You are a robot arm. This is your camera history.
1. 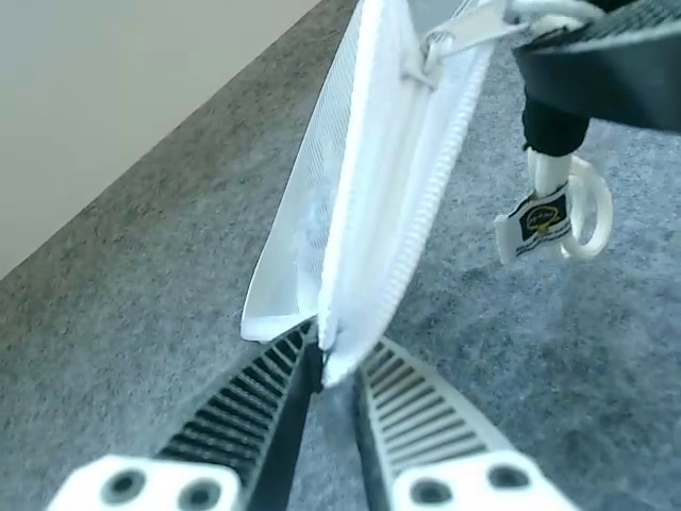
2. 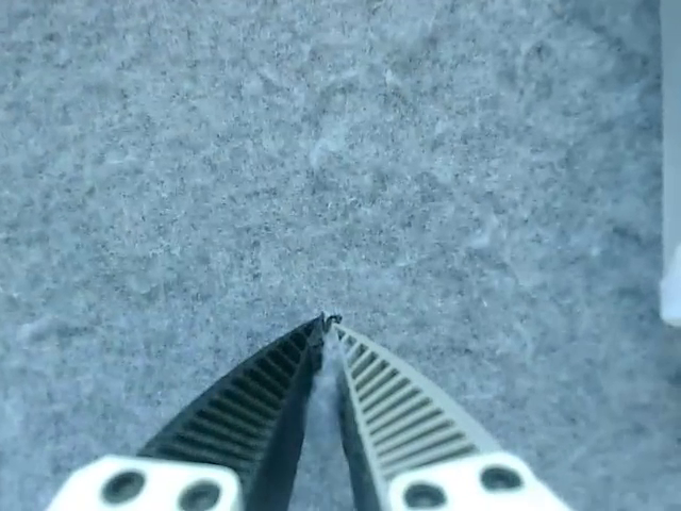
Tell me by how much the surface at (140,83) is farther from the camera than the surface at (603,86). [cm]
2.4

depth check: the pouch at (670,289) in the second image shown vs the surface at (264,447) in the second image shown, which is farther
pouch at (670,289) in the second image shown

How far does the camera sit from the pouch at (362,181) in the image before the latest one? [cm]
10.0

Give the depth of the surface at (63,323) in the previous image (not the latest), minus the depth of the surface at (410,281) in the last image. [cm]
21.4

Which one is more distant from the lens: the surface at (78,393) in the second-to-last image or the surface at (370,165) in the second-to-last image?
surface at (78,393) in the second-to-last image

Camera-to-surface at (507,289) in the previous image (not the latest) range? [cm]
22.8

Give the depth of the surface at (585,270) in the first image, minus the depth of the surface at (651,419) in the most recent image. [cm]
9.7

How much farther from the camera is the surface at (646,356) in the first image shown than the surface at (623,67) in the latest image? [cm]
6.0

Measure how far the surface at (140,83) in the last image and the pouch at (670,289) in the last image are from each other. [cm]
16.2

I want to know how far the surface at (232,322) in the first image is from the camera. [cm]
28.6

